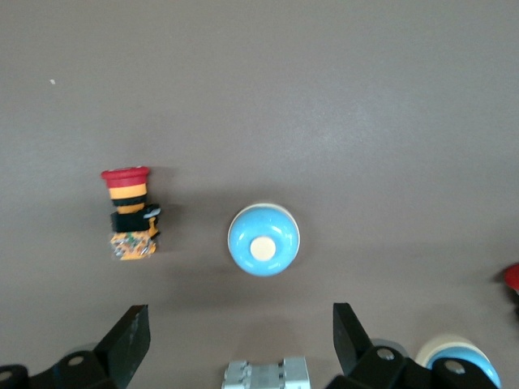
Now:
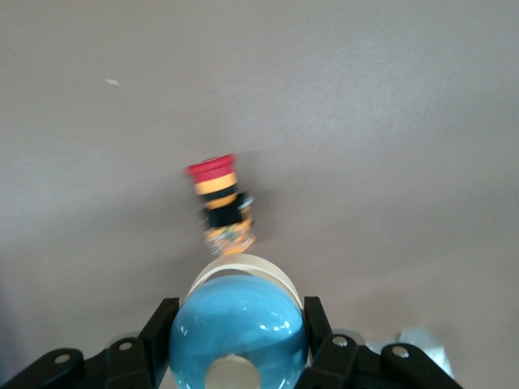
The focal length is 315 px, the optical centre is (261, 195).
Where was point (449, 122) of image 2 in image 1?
[354, 172]
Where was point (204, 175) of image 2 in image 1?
[116, 182]
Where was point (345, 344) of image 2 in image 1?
on the gripper
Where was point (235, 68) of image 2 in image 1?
[167, 89]
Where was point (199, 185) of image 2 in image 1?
[109, 191]
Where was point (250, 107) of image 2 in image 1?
[175, 126]
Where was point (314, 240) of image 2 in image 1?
[215, 259]
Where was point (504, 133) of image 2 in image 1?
[401, 190]
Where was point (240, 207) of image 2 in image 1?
[145, 216]
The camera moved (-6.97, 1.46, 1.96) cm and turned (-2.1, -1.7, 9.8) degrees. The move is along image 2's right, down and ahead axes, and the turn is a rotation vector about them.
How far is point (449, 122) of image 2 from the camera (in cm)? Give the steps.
Match in image 1: (354, 172)
Lens distortion: small
With the camera's turn undone = (354, 172) rotated by (2.1, 1.7, -9.8) degrees = (358, 144)
Disparity in x = 358 − 449 = -91 px
Pixels from centre = 358 − 261 = 97 px
Depth = (focal length × move right − pixels from centre × move ahead) / disparity = (315 × (-6.97) − 97 × 1.96) / (-91) = (-2195.55 − 190.12) / (-91) = -2385.67 / (-91) = 26.2 cm
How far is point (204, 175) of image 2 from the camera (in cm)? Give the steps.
Match in image 1: (116, 182)
Lens distortion: small
With the camera's turn undone = (116, 182) rotated by (2.1, 1.7, -9.8) degrees = (126, 195)
Disparity in x = 126 − 204 = -78 px
Pixels from centre = 126 − 261 = -135 px
Depth = (focal length × move right − pixels from centre × move ahead) / disparity = (315 × (-6.97) − (-135) × 1.96) / (-78) = (-2195.55 − (-264.6)) / (-78) = -1930.95 / (-78) = 24.8 cm
